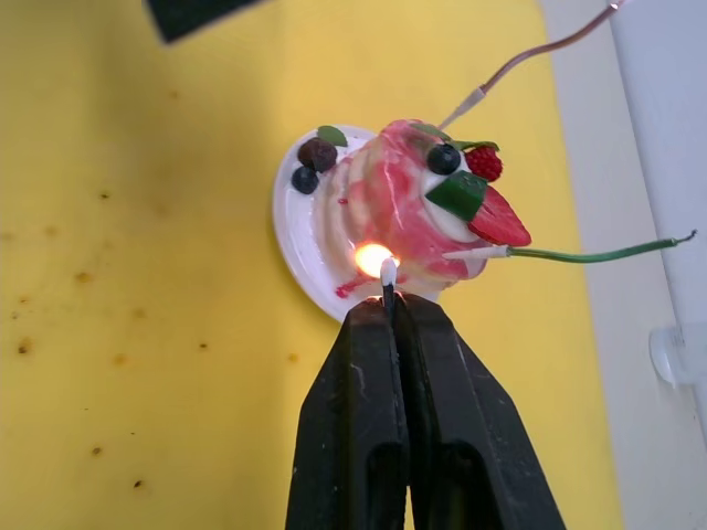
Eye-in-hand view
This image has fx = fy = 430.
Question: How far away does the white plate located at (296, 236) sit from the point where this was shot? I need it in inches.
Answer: 8.4in.

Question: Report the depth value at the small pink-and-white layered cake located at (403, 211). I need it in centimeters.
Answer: 18.5cm.

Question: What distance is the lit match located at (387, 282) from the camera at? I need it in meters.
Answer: 0.102m.

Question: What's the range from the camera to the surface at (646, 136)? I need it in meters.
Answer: 0.640m.

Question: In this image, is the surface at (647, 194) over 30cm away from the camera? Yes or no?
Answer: Yes.

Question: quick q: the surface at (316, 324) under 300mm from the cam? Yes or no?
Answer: Yes.

